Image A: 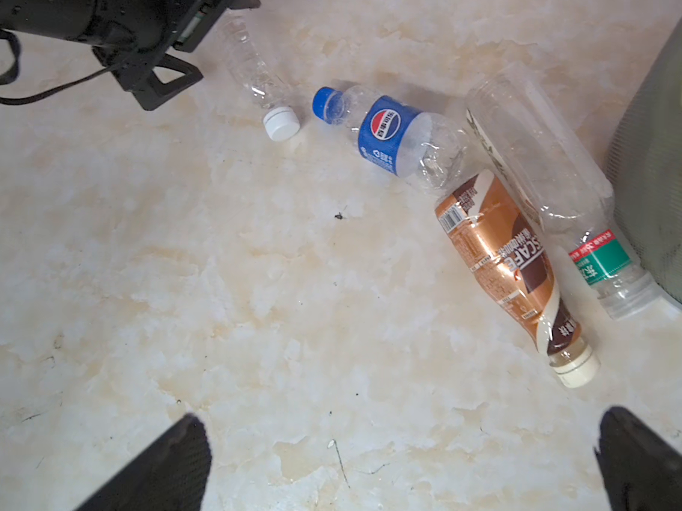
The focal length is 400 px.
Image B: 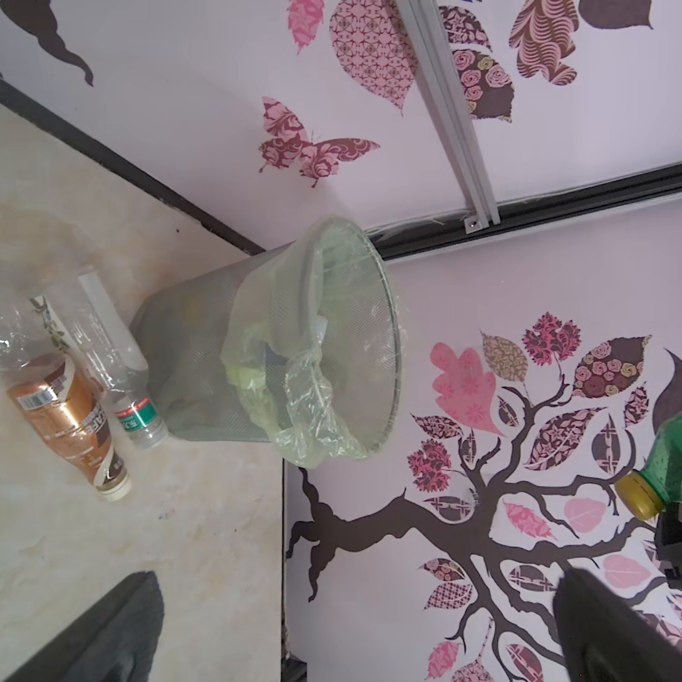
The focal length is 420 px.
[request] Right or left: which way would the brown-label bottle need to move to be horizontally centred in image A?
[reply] left
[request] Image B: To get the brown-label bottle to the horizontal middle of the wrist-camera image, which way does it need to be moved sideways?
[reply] right
